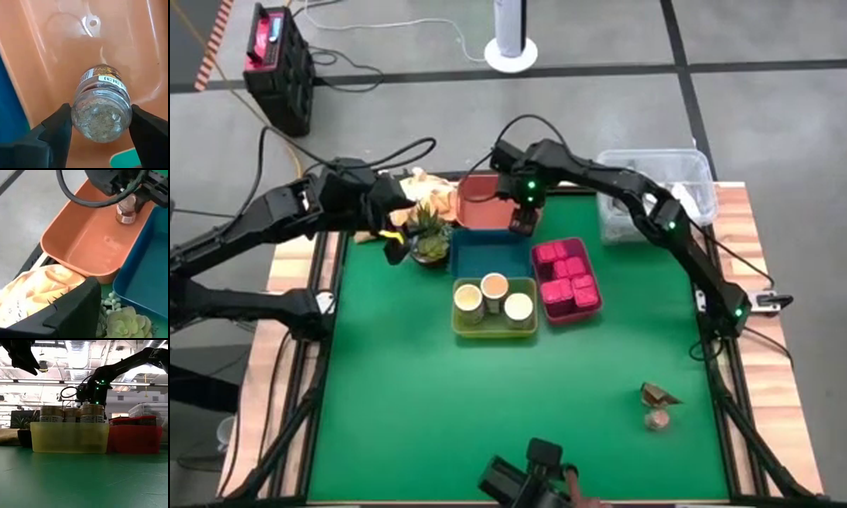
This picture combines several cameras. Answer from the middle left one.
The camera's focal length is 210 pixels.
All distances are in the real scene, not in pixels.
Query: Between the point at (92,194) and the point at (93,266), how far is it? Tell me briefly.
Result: Just about 15.4 centimeters.
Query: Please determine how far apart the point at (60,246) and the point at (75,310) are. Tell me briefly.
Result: About 36.5 centimeters apart.
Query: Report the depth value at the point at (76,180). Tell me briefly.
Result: 164.9 centimeters from the camera.
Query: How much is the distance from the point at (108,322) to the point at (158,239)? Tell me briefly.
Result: About 21.5 centimeters apart.
